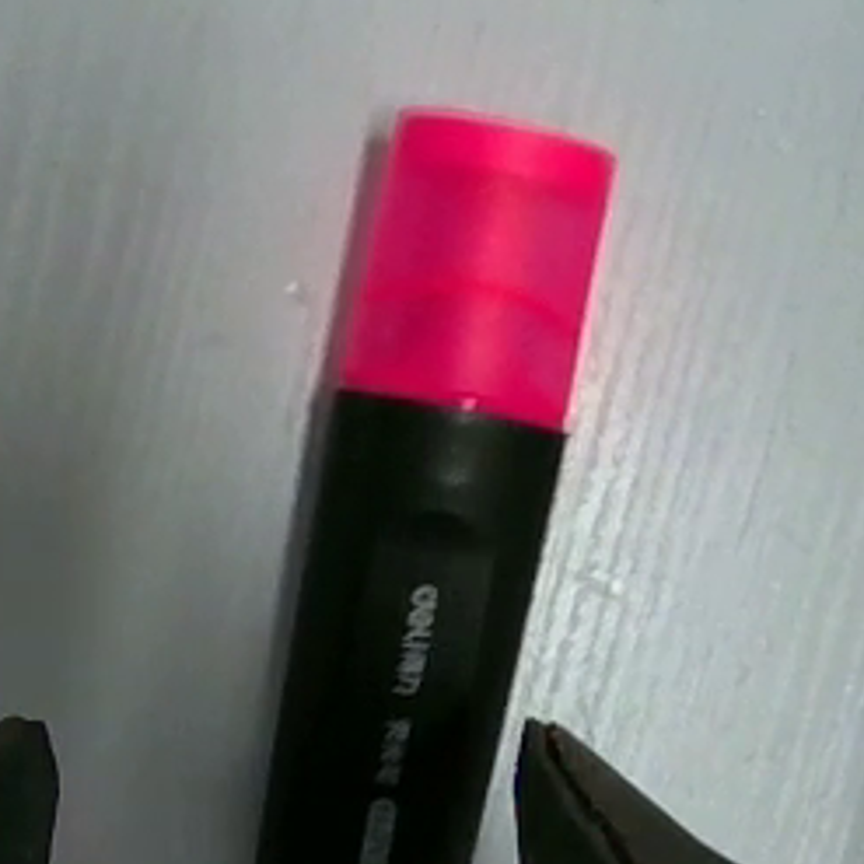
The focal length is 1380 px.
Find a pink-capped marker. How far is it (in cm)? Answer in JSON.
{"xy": [466, 316], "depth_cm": 15.1}
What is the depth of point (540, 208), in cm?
15.1
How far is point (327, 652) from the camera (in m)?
0.155
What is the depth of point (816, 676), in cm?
17.4
